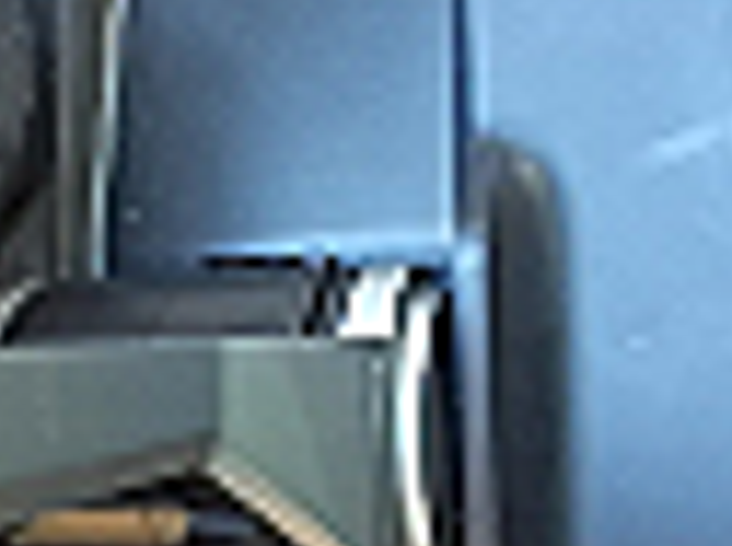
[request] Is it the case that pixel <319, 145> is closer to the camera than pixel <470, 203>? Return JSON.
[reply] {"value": false}
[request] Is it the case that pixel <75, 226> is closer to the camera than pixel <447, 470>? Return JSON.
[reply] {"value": false}
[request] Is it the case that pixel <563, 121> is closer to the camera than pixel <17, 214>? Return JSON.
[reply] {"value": true}
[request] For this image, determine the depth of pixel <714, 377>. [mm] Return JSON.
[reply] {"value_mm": 379}
